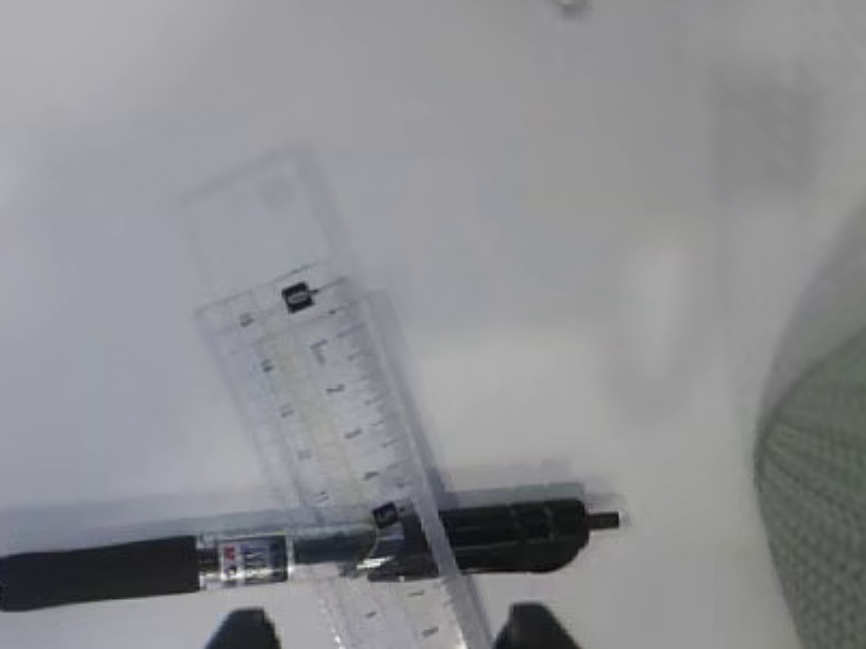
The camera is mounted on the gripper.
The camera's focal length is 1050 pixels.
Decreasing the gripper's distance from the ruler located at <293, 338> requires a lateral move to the left.
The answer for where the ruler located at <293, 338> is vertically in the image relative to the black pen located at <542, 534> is up.
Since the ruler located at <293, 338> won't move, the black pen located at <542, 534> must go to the left in the image to meet it.
